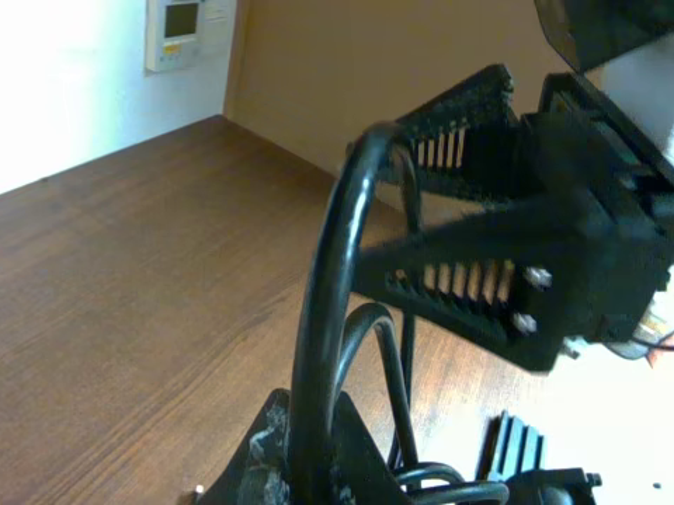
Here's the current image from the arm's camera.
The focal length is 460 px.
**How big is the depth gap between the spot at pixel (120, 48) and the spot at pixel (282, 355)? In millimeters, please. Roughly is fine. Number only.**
121

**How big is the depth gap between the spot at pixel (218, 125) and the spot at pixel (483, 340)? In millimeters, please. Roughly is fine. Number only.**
830

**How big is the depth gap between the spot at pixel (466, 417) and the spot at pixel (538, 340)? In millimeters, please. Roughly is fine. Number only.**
438

